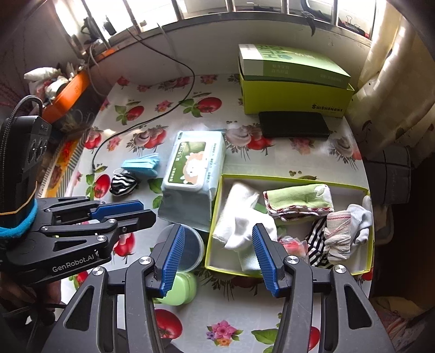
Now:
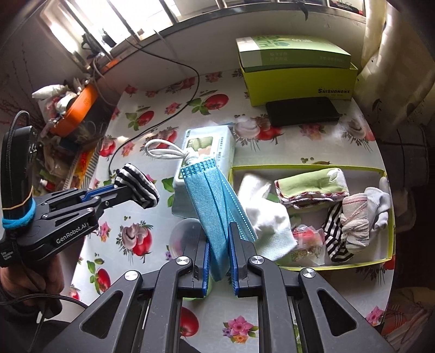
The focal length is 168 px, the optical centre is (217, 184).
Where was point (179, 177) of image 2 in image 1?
[169, 180]
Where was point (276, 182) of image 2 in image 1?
[265, 193]
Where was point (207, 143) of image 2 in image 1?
[200, 148]
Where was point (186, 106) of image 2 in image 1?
[178, 106]
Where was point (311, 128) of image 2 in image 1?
[301, 142]
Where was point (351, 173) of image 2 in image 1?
[336, 190]
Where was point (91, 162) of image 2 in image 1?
[75, 153]
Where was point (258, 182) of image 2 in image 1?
[246, 192]
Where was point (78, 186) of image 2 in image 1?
[59, 178]
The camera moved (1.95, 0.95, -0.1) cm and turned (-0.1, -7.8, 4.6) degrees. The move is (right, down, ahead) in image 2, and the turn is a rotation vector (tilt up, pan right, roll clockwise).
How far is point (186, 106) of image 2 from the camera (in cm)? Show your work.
Same point in image 1: (178, 106)
Lens distortion: too large to triangulate
Depth by eye ≈ 43.7 cm
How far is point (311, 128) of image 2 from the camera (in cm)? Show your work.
Same point in image 1: (301, 142)
Lens distortion: too large to triangulate
Depth by eye ≈ 28.9 cm
